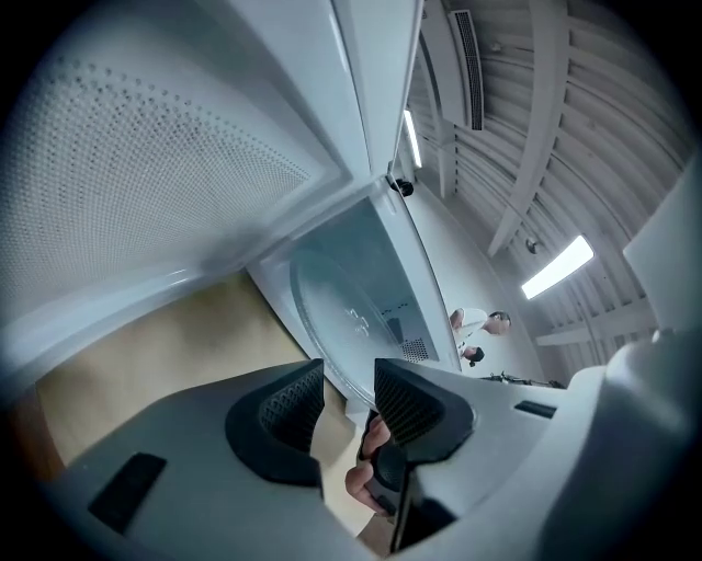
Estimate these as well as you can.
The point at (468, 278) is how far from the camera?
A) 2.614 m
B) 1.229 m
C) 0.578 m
A) 2.614 m
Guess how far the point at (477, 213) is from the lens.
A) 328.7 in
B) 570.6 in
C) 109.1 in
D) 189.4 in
C) 109.1 in
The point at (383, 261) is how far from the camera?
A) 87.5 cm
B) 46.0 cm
B) 46.0 cm
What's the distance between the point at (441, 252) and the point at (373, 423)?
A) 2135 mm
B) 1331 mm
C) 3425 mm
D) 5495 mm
C) 3425 mm
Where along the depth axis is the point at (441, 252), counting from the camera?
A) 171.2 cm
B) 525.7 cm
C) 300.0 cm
C) 300.0 cm
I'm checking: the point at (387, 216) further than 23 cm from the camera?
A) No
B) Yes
A) No
